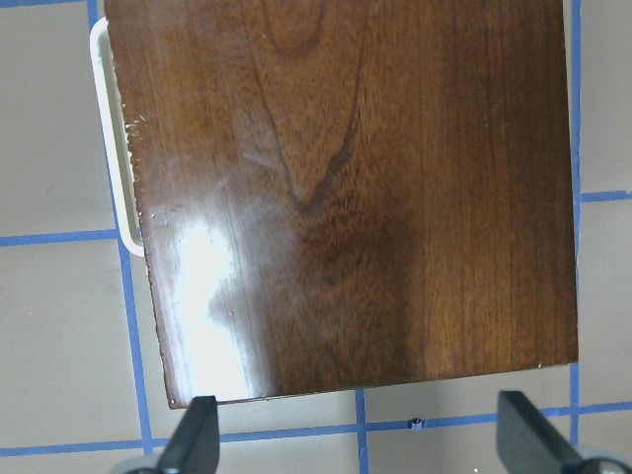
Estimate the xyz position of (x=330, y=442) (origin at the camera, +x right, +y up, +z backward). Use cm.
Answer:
(1.3, -23.1, -51.7)

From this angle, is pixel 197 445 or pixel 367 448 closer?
pixel 197 445

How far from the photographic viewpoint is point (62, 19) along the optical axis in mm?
460

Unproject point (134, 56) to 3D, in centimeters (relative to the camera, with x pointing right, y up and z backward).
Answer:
(-9.4, 9.3, -23.4)

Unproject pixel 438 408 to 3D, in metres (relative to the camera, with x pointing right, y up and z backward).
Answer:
(0.135, -0.190, -0.514)

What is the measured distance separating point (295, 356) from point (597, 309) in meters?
0.409

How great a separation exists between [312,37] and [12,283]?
0.444 metres

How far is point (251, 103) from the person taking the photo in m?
0.237

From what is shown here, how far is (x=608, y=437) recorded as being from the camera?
52.6 cm

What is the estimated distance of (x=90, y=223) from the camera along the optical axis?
48.4 cm

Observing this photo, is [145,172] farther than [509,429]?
Yes

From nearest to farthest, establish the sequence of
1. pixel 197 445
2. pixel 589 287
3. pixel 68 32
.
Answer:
pixel 197 445
pixel 68 32
pixel 589 287

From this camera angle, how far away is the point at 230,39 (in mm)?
233

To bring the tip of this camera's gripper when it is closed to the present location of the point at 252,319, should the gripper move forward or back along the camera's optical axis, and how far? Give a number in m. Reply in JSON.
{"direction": "forward", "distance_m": 0.092}

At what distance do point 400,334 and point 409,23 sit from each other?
163mm

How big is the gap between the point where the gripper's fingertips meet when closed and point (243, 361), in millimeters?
109

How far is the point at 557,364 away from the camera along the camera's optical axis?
0.846 ft

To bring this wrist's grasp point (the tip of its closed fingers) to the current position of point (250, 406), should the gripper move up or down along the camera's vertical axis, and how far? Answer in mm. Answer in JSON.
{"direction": "down", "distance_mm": 129}

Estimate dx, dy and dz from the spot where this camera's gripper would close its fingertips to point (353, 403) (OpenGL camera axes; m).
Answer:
(0.026, -0.126, -0.352)

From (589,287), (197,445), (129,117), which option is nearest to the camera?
(197,445)

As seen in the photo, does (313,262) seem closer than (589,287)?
Yes

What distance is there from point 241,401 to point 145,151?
0.482 feet

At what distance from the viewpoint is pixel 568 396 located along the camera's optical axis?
51.8 cm

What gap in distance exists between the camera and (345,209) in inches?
9.62

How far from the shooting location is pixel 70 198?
0.481m

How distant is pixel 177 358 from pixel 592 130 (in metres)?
0.468

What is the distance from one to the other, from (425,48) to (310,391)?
0.633ft
